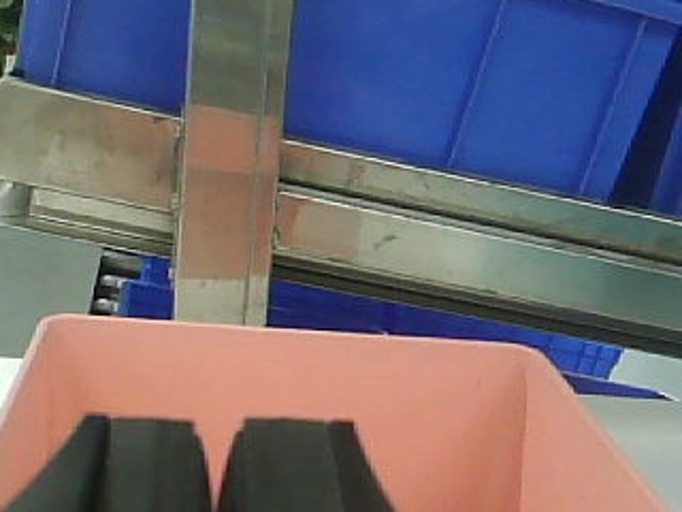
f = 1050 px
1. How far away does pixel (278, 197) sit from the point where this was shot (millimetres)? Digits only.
722
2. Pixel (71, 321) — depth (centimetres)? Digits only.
48.7
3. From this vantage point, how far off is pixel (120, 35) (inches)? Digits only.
28.2
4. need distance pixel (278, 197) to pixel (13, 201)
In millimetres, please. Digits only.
188
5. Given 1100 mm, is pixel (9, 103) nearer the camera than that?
Yes
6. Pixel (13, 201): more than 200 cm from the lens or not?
No
